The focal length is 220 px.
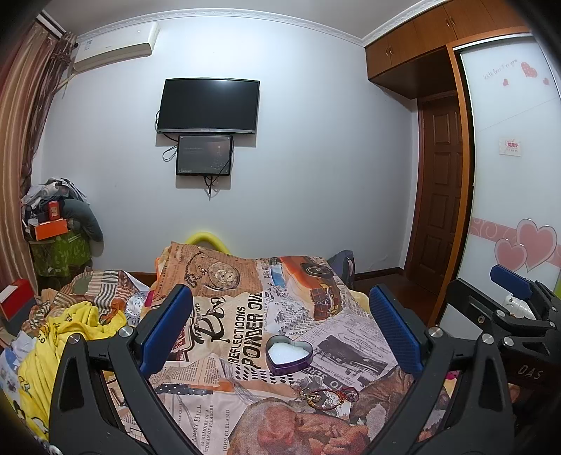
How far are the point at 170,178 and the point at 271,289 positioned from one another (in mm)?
1165

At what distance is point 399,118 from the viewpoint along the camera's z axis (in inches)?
71.92

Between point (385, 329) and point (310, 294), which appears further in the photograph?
point (310, 294)

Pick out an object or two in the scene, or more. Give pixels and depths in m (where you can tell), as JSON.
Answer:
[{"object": "wardrobe", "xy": [508, 175]}, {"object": "newspaper-print bedspread", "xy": [224, 322], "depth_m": 0.486}, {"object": "cluttered stand", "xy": [56, 231]}, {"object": "purple heart-shaped tin", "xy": [288, 354], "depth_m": 0.392}, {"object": "red box", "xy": [14, 301]}]

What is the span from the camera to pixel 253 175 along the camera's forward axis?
1.564m

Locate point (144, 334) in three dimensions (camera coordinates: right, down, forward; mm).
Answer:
(-56, 44, 66)

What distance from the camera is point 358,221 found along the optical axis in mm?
1910

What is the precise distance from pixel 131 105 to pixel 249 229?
1.400 meters

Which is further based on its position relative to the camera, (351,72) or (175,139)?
(351,72)

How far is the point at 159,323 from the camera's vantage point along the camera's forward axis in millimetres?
76

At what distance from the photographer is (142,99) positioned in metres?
1.182

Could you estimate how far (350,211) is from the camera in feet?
6.098

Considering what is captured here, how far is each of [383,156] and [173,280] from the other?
6.548 ft

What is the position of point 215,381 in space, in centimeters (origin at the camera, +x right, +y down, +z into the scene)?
(-11.0, 26.1, 27.9)

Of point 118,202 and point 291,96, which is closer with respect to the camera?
point 118,202

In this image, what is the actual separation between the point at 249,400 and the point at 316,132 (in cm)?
174.7

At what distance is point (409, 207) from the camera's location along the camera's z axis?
2.062 metres

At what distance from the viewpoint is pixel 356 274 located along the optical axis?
2058 mm
